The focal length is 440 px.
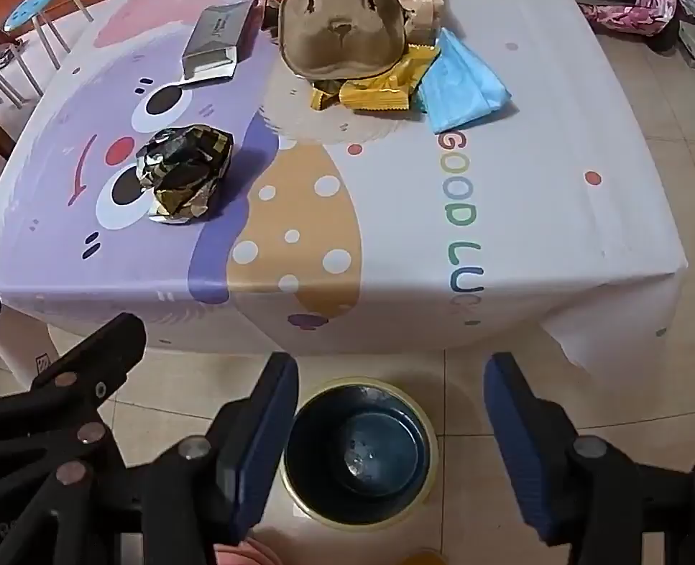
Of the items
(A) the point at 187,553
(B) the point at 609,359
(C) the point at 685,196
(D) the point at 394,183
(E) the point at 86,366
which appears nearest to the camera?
(A) the point at 187,553

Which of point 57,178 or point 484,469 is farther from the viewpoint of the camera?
point 484,469

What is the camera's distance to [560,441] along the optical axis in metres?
0.08

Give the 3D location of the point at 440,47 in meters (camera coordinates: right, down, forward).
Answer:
(0.071, -0.186, 0.307)

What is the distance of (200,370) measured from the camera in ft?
3.10

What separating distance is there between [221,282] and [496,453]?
71.4cm

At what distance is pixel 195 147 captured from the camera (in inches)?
10.39

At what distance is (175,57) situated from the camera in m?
0.40

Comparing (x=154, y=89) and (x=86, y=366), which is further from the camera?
(x=154, y=89)

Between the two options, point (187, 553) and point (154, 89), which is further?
point (154, 89)

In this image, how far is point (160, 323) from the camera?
0.34 m

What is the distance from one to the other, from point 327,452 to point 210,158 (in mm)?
674

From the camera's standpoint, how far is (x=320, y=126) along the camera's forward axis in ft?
1.04

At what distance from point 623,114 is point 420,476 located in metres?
0.61

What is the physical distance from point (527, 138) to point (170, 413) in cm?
92.2

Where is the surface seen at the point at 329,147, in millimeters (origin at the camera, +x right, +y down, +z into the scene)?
(-14, -97, 307)

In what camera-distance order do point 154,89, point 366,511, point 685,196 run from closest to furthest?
point 154,89
point 366,511
point 685,196

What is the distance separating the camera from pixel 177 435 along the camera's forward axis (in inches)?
35.31

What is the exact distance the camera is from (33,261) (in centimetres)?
31.8

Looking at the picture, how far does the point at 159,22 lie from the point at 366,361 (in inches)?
28.30

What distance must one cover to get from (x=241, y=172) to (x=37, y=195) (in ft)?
0.77

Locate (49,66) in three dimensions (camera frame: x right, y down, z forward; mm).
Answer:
(-1564, -1044, 1670)

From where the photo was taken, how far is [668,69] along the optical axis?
109.6 centimetres
